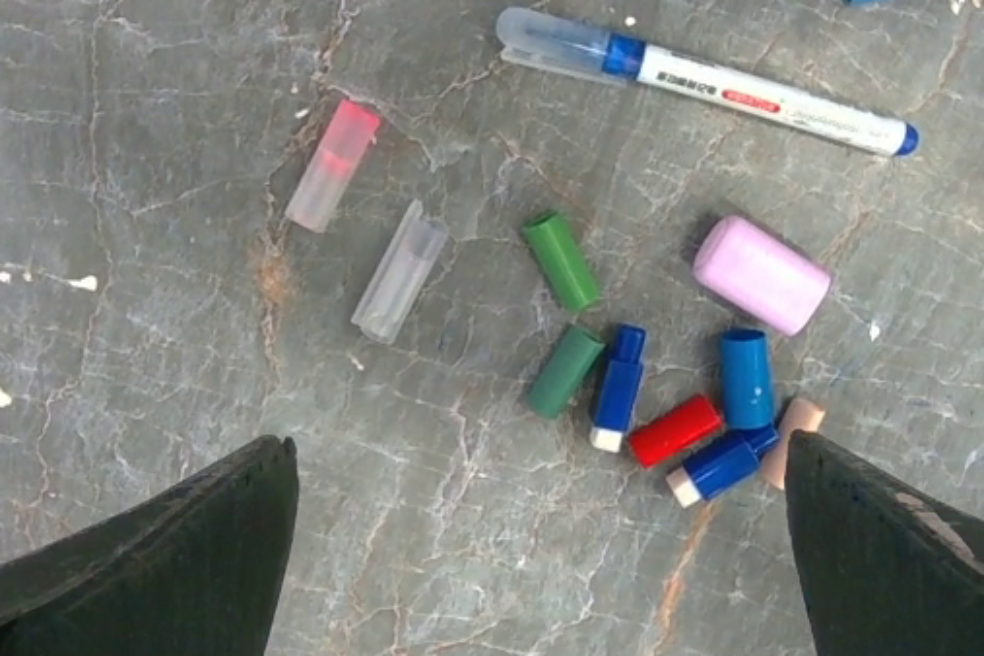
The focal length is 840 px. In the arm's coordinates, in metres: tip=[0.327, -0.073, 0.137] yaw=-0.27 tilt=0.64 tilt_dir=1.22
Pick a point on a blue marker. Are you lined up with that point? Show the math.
Blue marker: pixel (567, 47)
Where the gripper would land if lowered straight down: (516, 308)
Offset right in the picture: about 0.015 m
Offset up in the picture: about 0.079 m
Picture right, in the arm's axes = (cos(yaw), sin(yaw)) = (cos(-0.27), sin(-0.27)) = (0.964, -0.267)
Picture up, in the arm's axes = (-sin(yaw), cos(yaw)) = (0.267, 0.964)
Move = offset right * picture right + offset up * picture up = 0.015 * (0.964, -0.267) + 0.079 * (0.267, 0.964) = (0.036, 0.072) m
New position = tip + move = (0.327, -0.073) + (0.036, 0.072) = (0.363, -0.001) m
Distance to move = sqrt(0.036^2 + 0.072^2) = 0.080 m
Lined up (within 0.02 m)? 0.080 >= 0.02, so no
